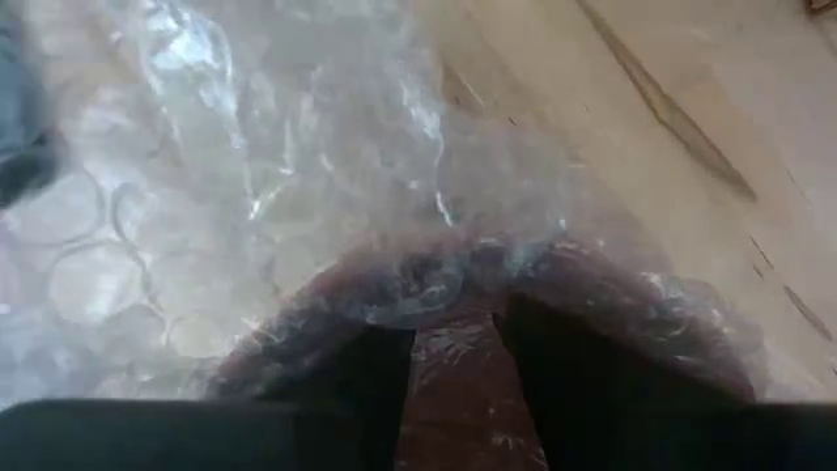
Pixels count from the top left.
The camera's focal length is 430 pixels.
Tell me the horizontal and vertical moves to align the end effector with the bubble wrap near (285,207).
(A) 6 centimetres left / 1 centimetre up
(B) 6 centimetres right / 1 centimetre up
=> (A) 6 centimetres left / 1 centimetre up
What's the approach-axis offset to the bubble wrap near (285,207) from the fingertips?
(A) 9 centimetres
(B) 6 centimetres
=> (B) 6 centimetres
